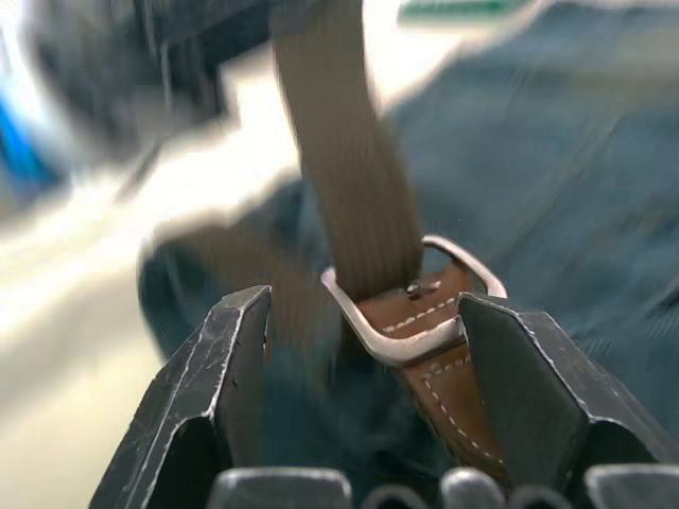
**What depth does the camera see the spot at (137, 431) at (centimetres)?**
5.6 cm, roughly.

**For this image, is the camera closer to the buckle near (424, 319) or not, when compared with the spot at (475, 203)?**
yes

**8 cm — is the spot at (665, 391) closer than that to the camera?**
no

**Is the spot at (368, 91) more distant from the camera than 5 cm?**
yes

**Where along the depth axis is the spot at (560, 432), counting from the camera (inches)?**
Approximately 2.4 in.

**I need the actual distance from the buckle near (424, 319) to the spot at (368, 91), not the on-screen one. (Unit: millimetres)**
Around 63 mm, point to point.

